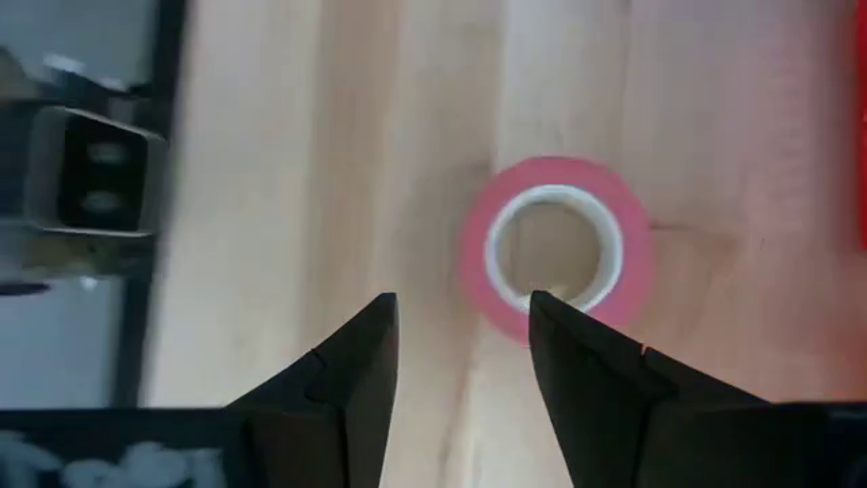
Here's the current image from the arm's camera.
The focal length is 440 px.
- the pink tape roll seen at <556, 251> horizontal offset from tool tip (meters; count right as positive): 0.04
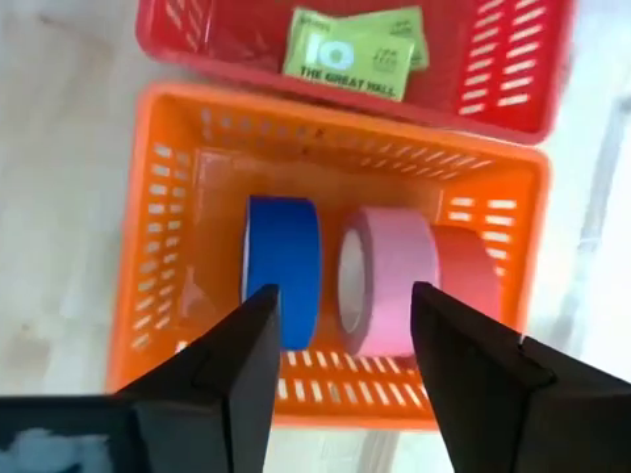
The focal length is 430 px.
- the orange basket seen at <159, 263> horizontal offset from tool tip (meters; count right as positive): -0.07
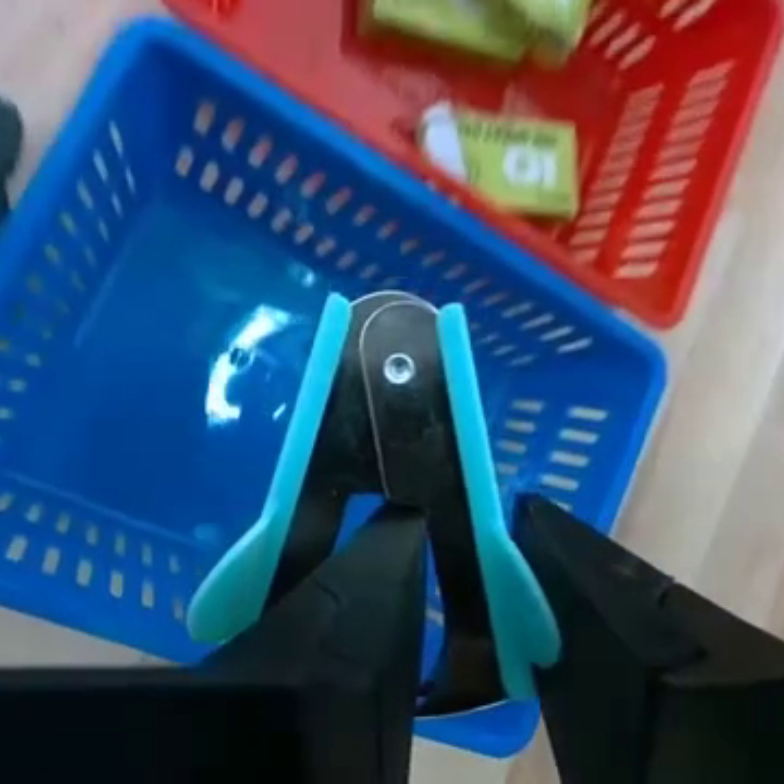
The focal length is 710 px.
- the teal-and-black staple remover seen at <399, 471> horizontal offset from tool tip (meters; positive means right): -0.01
